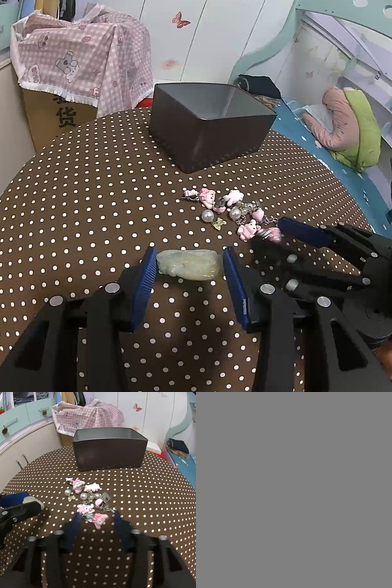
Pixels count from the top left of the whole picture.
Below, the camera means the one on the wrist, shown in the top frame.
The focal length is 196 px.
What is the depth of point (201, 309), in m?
0.130
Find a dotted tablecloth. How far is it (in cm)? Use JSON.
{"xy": [80, 219], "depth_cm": 14.9}
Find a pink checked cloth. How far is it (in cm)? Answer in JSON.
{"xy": [80, 64], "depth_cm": 46.1}
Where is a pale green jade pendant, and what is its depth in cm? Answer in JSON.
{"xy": [188, 269], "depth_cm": 11.5}
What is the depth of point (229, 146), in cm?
21.8
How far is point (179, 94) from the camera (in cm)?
22.7
